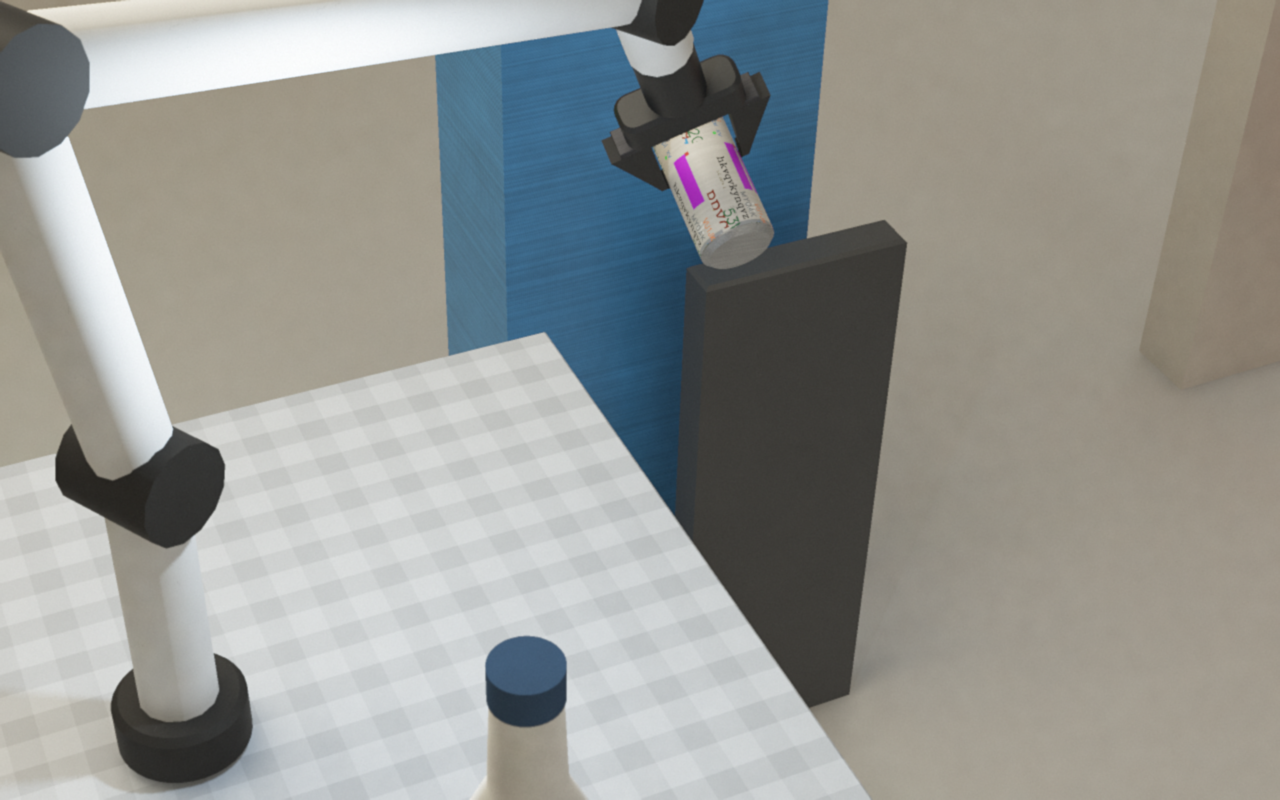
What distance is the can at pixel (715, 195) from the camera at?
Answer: 4.4 feet.
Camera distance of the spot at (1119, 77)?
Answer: 12.0 feet.
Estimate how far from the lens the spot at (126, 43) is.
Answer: 2.7 feet.
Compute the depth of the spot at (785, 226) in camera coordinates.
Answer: 6.8 feet.
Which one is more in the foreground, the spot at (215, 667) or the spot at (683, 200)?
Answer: The spot at (215, 667).
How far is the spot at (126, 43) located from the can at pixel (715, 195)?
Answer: 1.9 feet.
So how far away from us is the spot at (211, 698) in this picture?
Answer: 3.5 feet.
